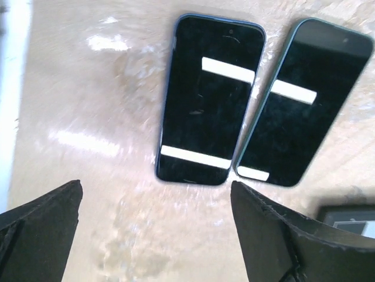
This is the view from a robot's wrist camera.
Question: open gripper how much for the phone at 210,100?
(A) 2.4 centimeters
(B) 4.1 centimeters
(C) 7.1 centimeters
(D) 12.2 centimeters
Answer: (C)

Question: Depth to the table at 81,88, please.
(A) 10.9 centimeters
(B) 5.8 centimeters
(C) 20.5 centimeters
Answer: (C)

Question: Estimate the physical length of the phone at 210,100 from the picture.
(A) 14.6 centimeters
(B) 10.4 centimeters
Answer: (A)

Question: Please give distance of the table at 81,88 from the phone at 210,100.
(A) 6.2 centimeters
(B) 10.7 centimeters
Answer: (B)

